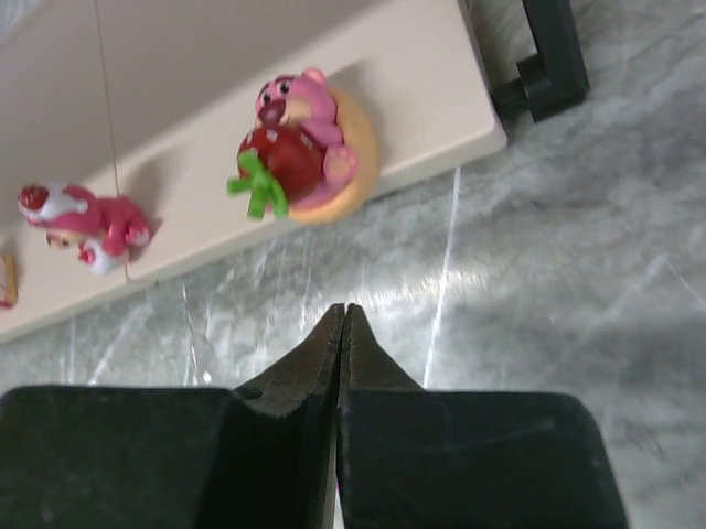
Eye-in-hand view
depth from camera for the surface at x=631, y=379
Around 16.6 centimetres
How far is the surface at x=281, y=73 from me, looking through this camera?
Around 22.0 centimetres
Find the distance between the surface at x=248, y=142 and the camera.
Around 15.4 centimetres
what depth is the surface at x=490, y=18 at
Around 19.9 centimetres
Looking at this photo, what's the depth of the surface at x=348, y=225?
Around 22.7 centimetres
